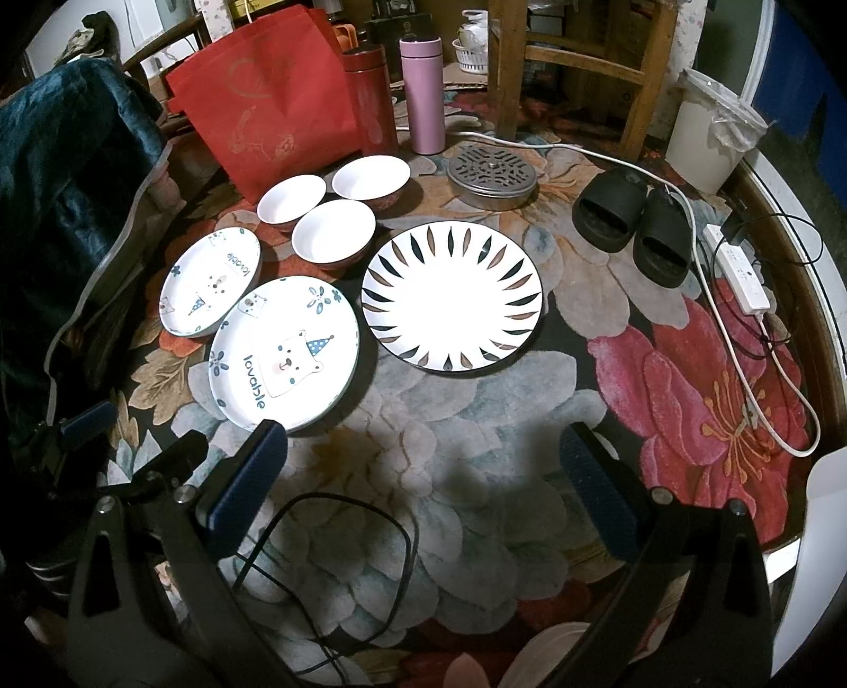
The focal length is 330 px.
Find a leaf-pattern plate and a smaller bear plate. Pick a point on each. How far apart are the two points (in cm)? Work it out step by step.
Leaf-pattern plate: pixel (451, 295), depth: about 37.7 cm
Smaller bear plate: pixel (284, 354), depth: about 35.1 cm
Difference across the image: about 20.5 cm
Depth difference = 37.7 - 35.1 = 2.6 cm
Straight-line distance = sqrt(difference across the image^2 + depth difference^2) = sqrt(20.5^2 + 2.6^2) = 20.7 cm
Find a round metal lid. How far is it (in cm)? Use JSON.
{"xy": [495, 173], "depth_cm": 43.2}
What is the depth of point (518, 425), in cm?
30.6
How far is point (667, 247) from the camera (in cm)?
36.1
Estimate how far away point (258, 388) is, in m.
0.33
